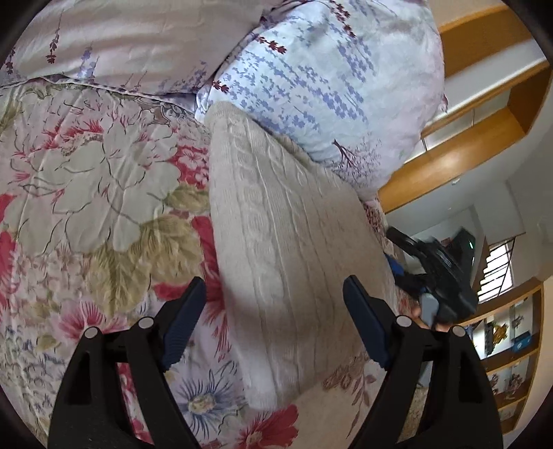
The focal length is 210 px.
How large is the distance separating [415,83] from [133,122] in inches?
14.41

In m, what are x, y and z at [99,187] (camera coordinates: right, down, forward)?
(-0.112, -0.025, 0.099)

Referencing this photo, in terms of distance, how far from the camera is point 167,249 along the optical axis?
12.3 centimetres

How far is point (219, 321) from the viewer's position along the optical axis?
0.13 m

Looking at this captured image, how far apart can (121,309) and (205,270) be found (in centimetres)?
6.3

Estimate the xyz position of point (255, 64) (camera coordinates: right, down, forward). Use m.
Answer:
(-0.018, -0.154, 0.159)

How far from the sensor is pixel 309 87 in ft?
0.60

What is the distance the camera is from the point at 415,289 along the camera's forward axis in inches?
10.33

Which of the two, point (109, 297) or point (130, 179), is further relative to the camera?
point (130, 179)

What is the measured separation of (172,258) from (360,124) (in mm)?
255

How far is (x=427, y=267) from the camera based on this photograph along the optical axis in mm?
212

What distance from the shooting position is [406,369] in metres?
0.05

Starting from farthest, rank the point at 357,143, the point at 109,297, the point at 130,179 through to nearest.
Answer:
the point at 357,143, the point at 130,179, the point at 109,297

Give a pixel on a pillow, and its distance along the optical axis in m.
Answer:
(328, 87), 0.188 m

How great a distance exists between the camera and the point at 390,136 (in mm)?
268

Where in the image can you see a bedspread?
[86, 193]

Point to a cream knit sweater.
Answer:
(287, 249)

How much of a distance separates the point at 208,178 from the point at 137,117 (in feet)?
0.28

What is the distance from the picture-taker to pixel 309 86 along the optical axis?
18.2 cm

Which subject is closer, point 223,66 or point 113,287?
point 113,287
